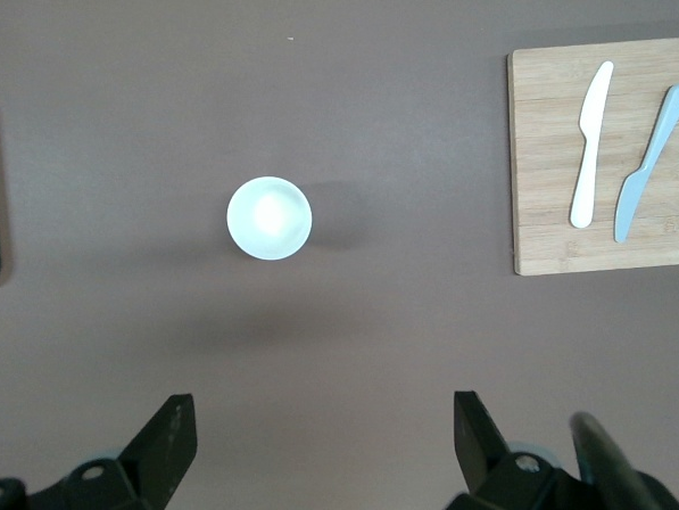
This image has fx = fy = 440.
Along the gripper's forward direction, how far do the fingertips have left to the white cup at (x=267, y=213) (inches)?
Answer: 11.1 inches.
